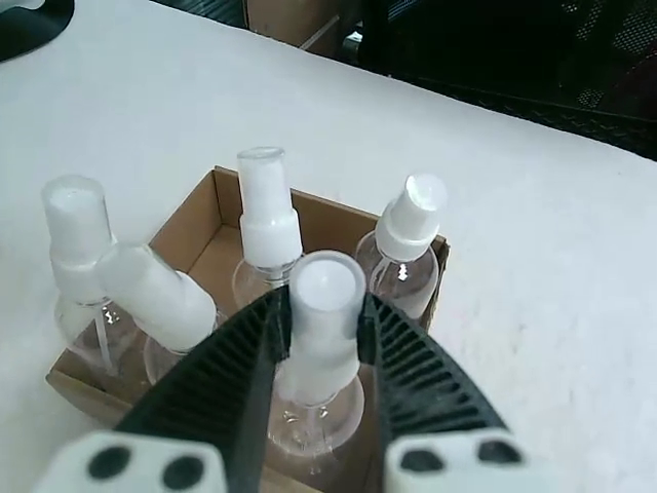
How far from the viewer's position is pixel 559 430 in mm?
278

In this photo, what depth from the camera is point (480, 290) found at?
0.344 metres

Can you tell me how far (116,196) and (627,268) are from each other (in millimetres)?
409

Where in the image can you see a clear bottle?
(307, 416)

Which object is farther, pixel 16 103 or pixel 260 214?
pixel 16 103

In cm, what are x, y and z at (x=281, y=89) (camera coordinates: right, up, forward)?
(-4.3, 16.1, 49.7)

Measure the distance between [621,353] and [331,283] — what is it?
10.84 inches

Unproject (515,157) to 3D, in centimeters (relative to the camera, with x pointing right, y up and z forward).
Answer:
(18.5, 8.0, 44.7)

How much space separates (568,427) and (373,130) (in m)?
0.301

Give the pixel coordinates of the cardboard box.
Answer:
(194, 218)

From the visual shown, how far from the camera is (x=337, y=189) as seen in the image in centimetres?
40.1

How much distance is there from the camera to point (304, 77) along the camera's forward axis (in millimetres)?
517

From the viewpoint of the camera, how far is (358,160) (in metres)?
0.428

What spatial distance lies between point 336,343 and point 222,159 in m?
0.311

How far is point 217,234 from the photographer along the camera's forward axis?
352mm

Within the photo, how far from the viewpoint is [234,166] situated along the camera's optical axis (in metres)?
0.410

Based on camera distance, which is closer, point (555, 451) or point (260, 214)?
point (260, 214)

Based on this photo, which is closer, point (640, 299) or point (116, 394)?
point (116, 394)

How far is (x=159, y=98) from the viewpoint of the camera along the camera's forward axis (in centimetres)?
47.2
